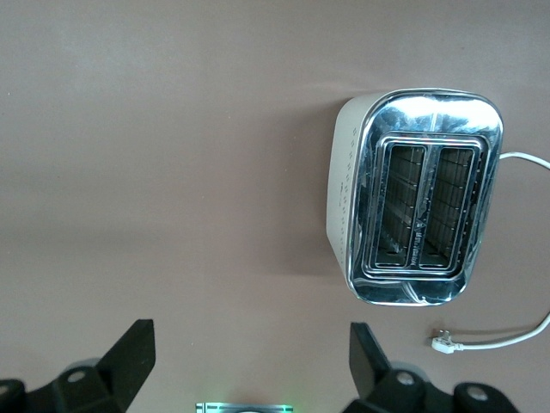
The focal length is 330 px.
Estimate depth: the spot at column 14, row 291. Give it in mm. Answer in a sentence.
The spot at column 14, row 291 sits 582 mm from the camera.

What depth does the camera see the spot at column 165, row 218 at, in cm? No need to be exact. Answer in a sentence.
In camera coordinates, the spot at column 165, row 218 has a depth of 55 cm.

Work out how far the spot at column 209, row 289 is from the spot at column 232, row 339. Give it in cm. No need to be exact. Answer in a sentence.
The spot at column 209, row 289 and the spot at column 232, row 339 sit about 11 cm from each other.

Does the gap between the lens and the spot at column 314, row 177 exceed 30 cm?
Yes.

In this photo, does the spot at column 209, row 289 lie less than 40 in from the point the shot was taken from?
Yes.

